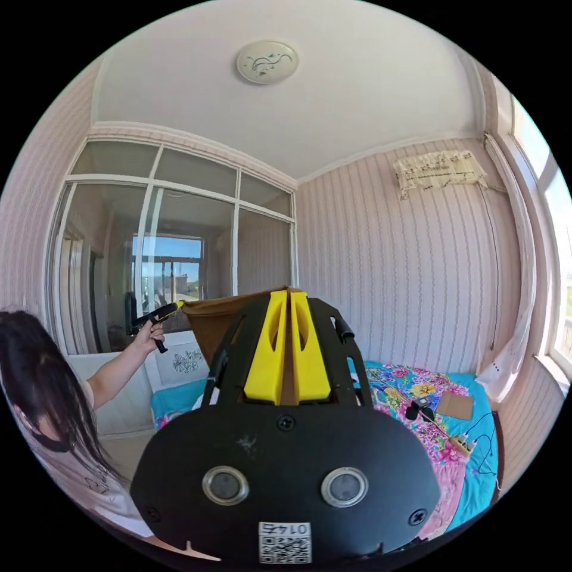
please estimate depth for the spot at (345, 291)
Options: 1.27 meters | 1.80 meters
1.80 meters
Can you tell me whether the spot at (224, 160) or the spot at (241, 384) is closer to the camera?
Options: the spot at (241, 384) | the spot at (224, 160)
the spot at (241, 384)
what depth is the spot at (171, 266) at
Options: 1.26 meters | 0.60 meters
1.26 meters
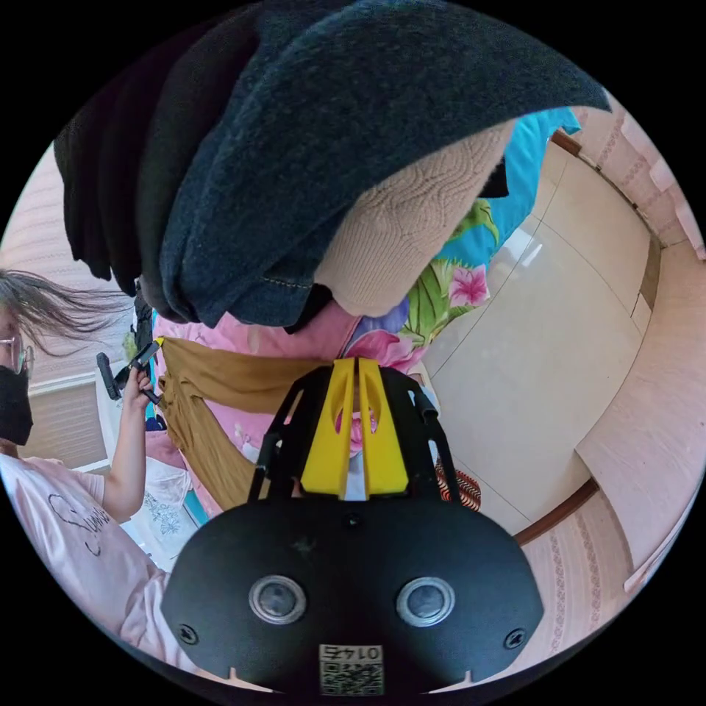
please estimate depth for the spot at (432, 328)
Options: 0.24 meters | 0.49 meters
0.24 meters
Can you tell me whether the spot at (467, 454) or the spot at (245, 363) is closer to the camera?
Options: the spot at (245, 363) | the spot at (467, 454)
the spot at (245, 363)
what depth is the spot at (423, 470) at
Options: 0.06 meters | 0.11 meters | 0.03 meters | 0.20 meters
0.06 meters
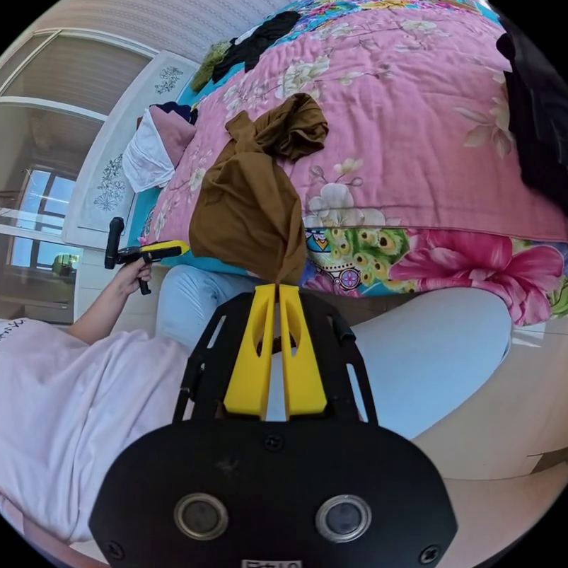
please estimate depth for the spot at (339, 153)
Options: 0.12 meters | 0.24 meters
0.24 meters
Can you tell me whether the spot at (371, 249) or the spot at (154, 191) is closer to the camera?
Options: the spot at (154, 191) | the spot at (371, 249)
the spot at (371, 249)
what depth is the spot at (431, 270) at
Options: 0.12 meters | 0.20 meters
0.20 meters
